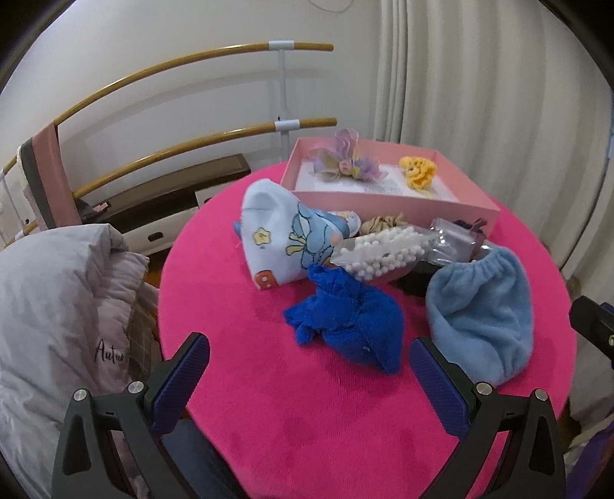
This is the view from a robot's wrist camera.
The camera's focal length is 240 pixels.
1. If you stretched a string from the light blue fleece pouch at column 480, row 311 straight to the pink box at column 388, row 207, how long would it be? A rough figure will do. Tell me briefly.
Around 166 mm.
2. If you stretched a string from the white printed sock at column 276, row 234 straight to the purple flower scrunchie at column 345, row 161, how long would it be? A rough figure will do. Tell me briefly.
Around 264 mm.
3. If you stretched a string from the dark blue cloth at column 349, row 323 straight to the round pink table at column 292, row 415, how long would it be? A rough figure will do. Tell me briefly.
Around 90 mm.
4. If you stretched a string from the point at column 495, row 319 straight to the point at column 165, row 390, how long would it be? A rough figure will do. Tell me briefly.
Around 248 mm.
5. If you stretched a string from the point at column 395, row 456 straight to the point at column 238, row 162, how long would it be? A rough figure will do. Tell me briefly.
Around 1461 mm.
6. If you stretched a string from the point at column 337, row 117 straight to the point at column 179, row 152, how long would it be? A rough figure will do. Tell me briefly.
Around 1102 mm.
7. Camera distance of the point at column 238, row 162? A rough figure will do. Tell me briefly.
Close to 1288 mm.
